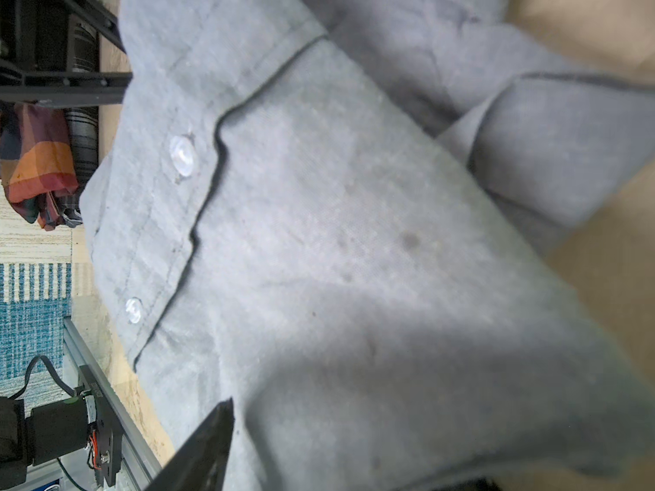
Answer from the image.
Question: Assuming the gripper does not move, does the white button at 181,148 need to slide leftward to line up with it?
Answer: no

Question: Along the horizontal axis of the image, is the gray cloth at 319,281 left or right of the white button?
Answer: right

Question: Which way does the white button have to go in the picture to reach the gray cloth at 319,281? Up or down?
Answer: down

